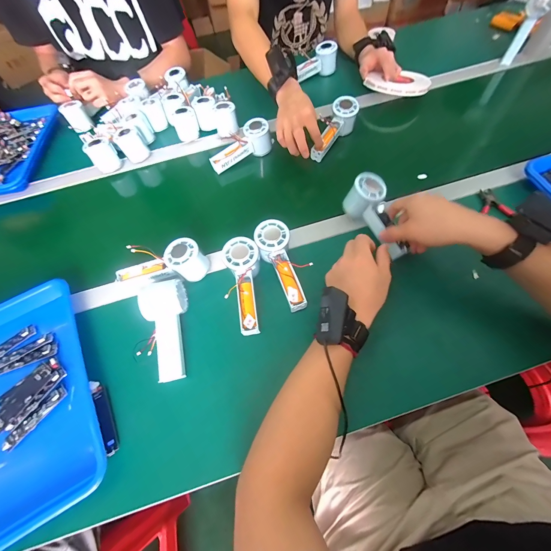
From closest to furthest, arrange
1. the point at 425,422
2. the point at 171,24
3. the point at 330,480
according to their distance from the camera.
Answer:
the point at 330,480 < the point at 425,422 < the point at 171,24

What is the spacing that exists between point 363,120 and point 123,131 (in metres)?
0.619

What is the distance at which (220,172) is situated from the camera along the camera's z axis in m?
0.593

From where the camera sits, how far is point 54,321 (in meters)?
0.443

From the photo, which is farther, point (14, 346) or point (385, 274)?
point (14, 346)

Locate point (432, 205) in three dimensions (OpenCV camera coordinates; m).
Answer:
(0.219, -0.097, 0.366)

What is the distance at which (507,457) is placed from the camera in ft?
1.432

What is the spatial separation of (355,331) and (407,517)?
310 mm

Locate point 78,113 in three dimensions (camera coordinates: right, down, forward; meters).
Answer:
(-0.519, -0.427, 0.690)

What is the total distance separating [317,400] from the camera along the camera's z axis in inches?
12.68

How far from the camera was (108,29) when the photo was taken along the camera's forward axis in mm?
783

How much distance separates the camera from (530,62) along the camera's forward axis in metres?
0.740

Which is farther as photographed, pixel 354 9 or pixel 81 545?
pixel 354 9

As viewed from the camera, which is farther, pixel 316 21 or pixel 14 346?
pixel 316 21

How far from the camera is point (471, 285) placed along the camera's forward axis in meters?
0.438

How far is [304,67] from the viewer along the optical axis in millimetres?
733

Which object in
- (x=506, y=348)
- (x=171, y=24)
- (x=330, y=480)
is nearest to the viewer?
(x=506, y=348)

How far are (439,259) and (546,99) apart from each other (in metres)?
0.762

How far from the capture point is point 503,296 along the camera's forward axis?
41.6cm

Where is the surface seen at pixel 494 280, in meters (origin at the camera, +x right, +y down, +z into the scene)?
(0.350, 0.009, 0.420)

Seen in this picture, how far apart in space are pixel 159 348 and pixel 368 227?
393 millimetres

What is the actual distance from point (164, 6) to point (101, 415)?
3.493ft

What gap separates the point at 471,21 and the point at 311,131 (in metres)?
0.818
